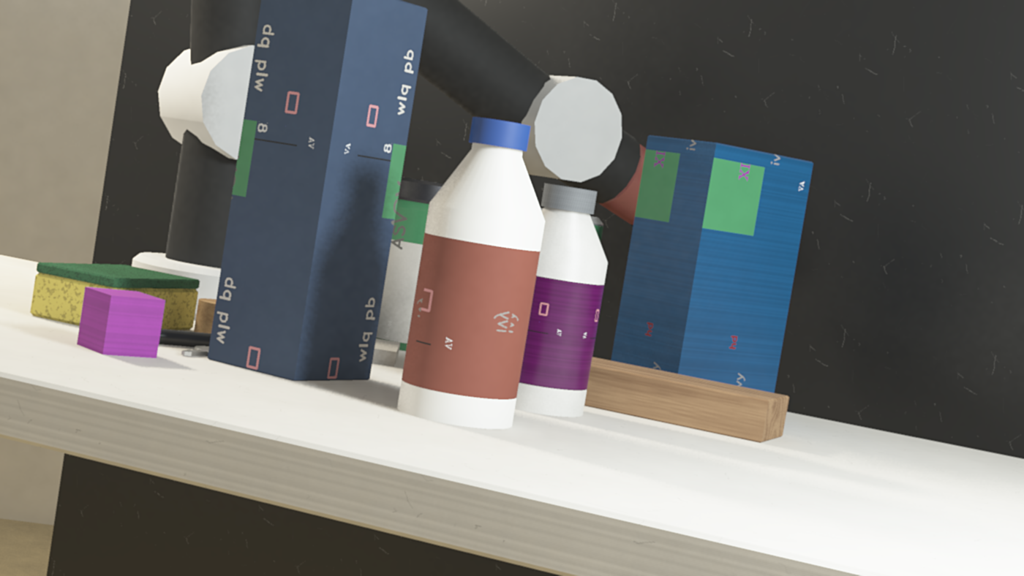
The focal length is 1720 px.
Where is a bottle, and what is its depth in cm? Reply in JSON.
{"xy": [563, 306], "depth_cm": 95.2}
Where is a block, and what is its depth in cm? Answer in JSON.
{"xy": [686, 401], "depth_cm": 99.9}
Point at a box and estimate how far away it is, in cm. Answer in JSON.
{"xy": [317, 187], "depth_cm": 92.2}
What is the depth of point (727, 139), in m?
1.538
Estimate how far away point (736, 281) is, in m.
1.082
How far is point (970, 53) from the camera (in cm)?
146.1
